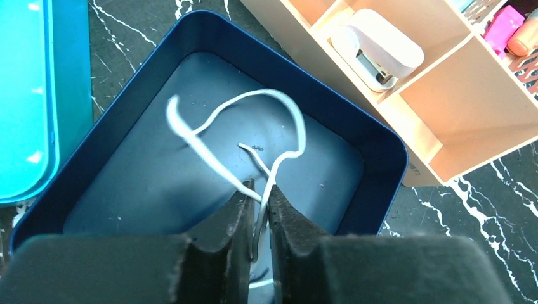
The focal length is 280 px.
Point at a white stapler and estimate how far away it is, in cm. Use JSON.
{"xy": [384, 56], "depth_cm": 20.0}
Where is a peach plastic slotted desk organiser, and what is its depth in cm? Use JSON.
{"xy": [458, 109], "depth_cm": 22.7}
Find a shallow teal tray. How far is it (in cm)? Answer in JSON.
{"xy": [45, 85], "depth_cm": 15.0}
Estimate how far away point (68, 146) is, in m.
0.161
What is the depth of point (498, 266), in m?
0.262
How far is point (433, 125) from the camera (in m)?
0.258
